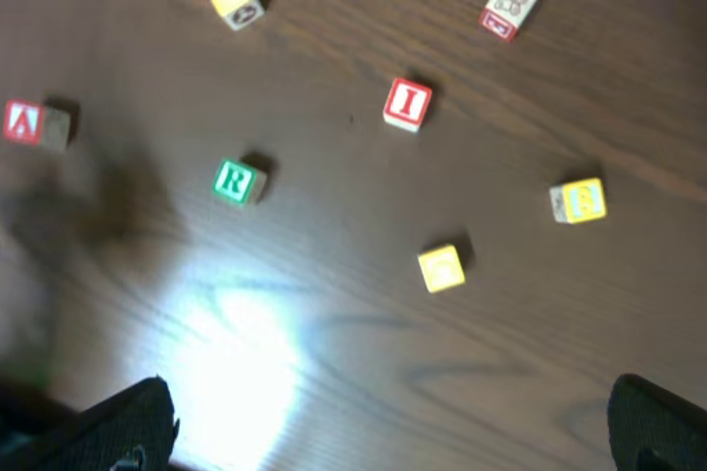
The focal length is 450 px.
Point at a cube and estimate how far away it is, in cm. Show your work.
Pixel: (239, 185)
Endpoints: (233, 202), (245, 165)
Apparent span = sqrt((245 - 233)^2 + (202 - 165)^2) = 39 px
Actual span ≈ 3.1 cm
Depth = focal length * actual span / apparent span = 450 * 3.1 / 39 = 35.8 cm
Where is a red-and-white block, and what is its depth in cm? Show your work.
Pixel: (408, 102)
Endpoints: (399, 126), (415, 83)
Apparent span = sqrt((415 - 399)^2 + (126 - 83)^2) = 46 px
Actual span ≈ 3.5 cm
Depth = focal length * actual span / apparent span = 450 * 3.5 / 46 = 34.2 cm
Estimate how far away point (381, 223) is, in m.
0.383
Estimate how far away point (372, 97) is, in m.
0.375
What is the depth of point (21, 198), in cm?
39.2
